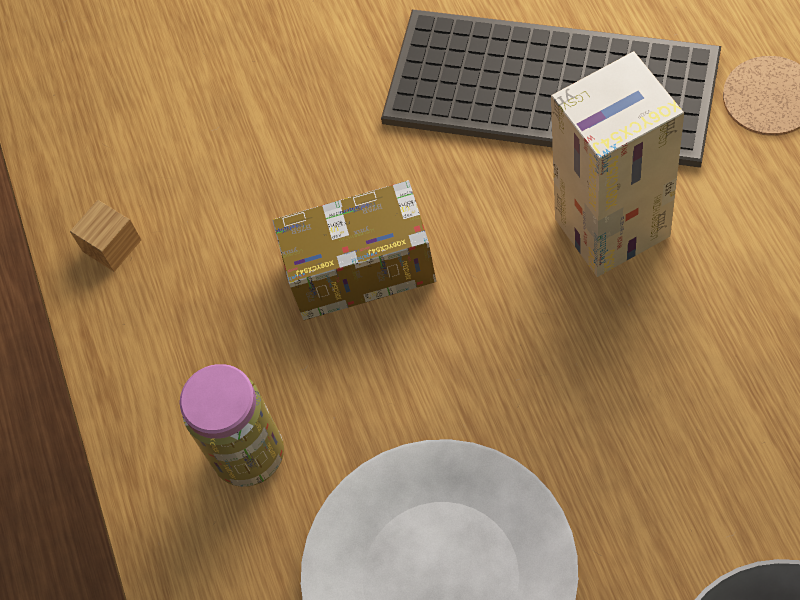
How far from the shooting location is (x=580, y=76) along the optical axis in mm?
1346

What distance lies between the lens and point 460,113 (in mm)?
1343

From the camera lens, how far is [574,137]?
1.12 meters

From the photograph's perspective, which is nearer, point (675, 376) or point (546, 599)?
point (546, 599)

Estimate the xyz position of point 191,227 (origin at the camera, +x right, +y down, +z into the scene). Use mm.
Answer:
(-195, -68, 1340)

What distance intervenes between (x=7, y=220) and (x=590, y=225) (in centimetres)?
137.2

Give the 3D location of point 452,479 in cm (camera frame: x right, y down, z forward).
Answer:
(4.4, 14.9, 118.8)

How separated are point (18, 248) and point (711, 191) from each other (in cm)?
134.1

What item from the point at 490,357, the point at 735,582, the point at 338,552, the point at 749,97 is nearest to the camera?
the point at 735,582

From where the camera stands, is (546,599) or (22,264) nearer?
(546,599)

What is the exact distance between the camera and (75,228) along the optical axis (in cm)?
130.6

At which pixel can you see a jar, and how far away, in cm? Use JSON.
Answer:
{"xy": [231, 425], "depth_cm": 110.8}

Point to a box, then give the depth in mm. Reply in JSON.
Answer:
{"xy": [615, 162], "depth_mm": 1113}

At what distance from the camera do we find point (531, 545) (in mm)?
1156

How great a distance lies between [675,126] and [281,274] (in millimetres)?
391

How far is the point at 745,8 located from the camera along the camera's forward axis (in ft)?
4.53

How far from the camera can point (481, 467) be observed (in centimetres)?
118.2

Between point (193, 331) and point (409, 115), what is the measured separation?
0.944 feet

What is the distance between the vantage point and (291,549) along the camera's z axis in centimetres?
118.7
